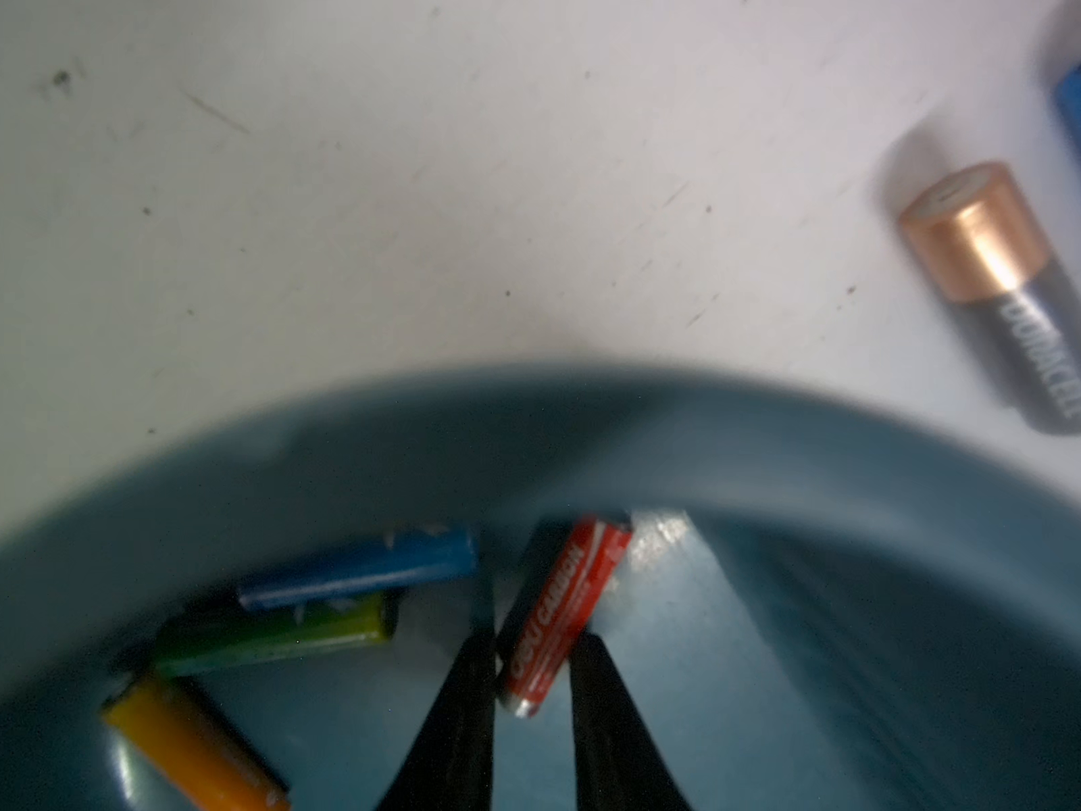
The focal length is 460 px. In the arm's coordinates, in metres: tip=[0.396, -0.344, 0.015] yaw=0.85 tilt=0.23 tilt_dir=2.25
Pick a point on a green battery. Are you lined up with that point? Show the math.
Green battery: pixel (275, 636)
Where the gripper would land: (539, 657)
Offset right in the picture ≈ -0.049 m
Offset up in the picture ≈ 0.012 m
Picture right, in the arm's axes = (cos(yaw), sin(yaw)) = (cos(0.85), sin(0.85)) = (0.660, 0.751)
Picture up, in the arm's axes = (-sin(yaw), cos(yaw)) = (-0.751, 0.660)
Move = offset right * picture right + offset up * picture up = -0.049 * (0.660, 0.751) + 0.012 * (-0.751, 0.660) = (-0.041, -0.029) m
New position = tip + move = (0.396, -0.344) + (-0.041, -0.029) = (0.355, -0.373) m
Length of the move = sqrt((-0.041)^2 + (-0.029)^2) = 0.050 m
Lined up (within 0.02 m)? 0.050 >= 0.02, so no
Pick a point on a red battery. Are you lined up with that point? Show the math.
Red battery: pixel (559, 610)
Where the gripper would land: (539, 657)
Offset right in the picture ≈ 0.004 m
Offset up in the picture ≈ 0.013 m
Picture right, in the arm's axes = (cos(yaw), sin(yaw)) = (cos(0.85), sin(0.85)) = (0.660, 0.751)
Picture up, in the arm's axes = (-sin(yaw), cos(yaw)) = (-0.751, 0.660)
Move = offset right * picture right + offset up * picture up = 0.004 * (0.660, 0.751) + 0.013 * (-0.751, 0.660) = (-0.007, 0.012) m
New position = tip + move = (0.396, -0.344) + (-0.007, 0.012) = (0.389, -0.332) m
Length of the move = sqrt((-0.007)^2 + 0.012^2) = 0.014 m
Lined up (within 0.02 m)? 0.014 < 0.02, so yes
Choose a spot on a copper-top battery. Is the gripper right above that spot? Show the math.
Copper-top battery: pixel (1011, 295)
Where the gripper would land: (539, 657)
Offset right in the picture ≈ 0.077 m
Offset up in the picture ≈ 0.069 m
Picture right, in the arm's axes = (cos(yaw), sin(yaw)) = (cos(0.85), sin(0.85)) = (0.660, 0.751)
Picture up, in the arm's axes = (-sin(yaw), cos(yaw)) = (-0.751, 0.660)
Move = offset right * picture right + offset up * picture up = 0.077 * (0.660, 0.751) + 0.069 * (-0.751, 0.660) = (-0.001, 0.103) m
New position = tip + move = (0.396, -0.344) + (-0.001, 0.103) = (0.395, -0.241) m
Length of the move = sqrt((-0.001)^2 + 0.103^2) = 0.103 m
Lined up (within 0.02 m)? 0.103 >= 0.02, so no
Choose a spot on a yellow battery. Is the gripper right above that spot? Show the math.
Yellow battery: pixel (190, 744)
Where the gripper would land: (539, 657)
Offset right in the picture ≈ -0.070 m
Offset up in the picture ≈ -0.014 m
Picture right, in the arm's axes = (cos(yaw), sin(yaw)) = (cos(0.85), sin(0.85)) = (0.660, 0.751)
Picture up, in the arm's axes = (-sin(yaw), cos(yaw)) = (-0.751, 0.660)
Move = offset right * picture right + offset up * picture up = -0.070 * (0.660, 0.751) + (-0.014) * (-0.751, 0.660) = (-0.036, -0.062) m
New position = tip + move = (0.396, -0.344) + (-0.036, -0.062) = (0.360, -0.406) m
Length of the move = sqrt((-0.036)^2 + (-0.062)^2) = 0.072 m
Lined up (within 0.02 m)? 0.072 >= 0.02, so no
